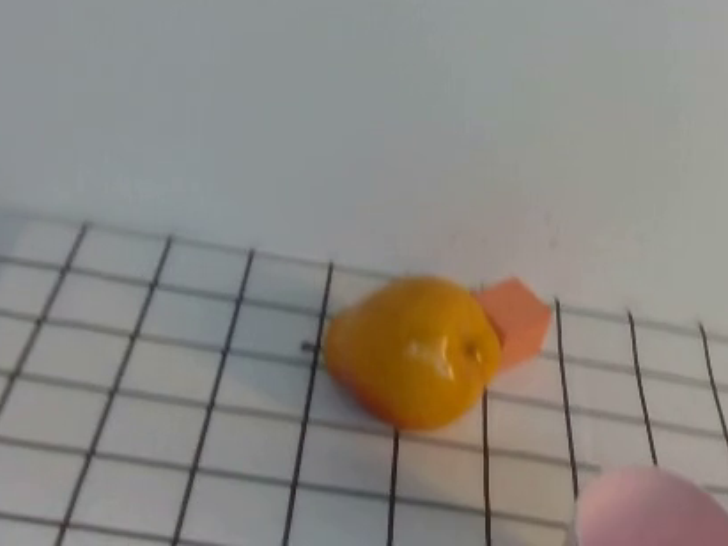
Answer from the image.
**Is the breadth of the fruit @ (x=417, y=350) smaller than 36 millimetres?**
no

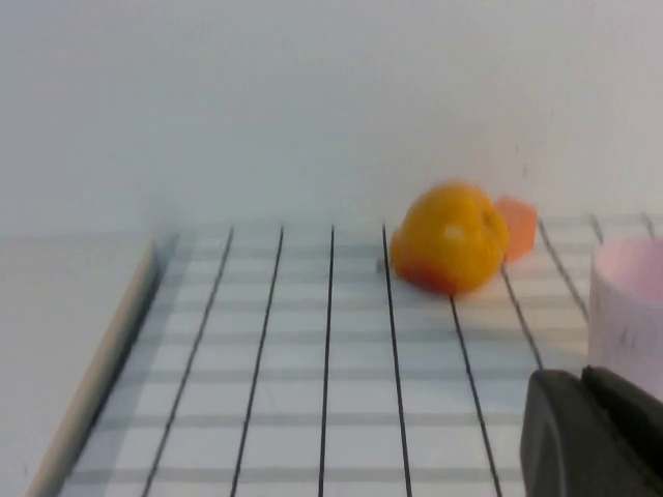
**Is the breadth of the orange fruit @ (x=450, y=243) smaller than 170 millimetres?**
yes

